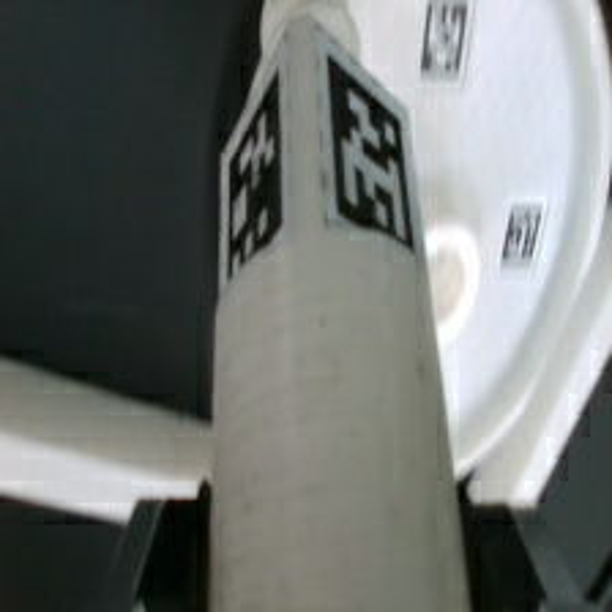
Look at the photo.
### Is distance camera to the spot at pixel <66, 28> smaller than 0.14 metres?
no

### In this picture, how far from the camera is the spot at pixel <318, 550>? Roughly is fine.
7 centimetres

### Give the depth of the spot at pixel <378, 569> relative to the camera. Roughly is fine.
7 centimetres

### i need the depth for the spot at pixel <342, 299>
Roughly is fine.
7 centimetres

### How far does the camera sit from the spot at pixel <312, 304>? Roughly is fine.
7 centimetres

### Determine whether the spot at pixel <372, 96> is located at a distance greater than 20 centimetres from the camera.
no

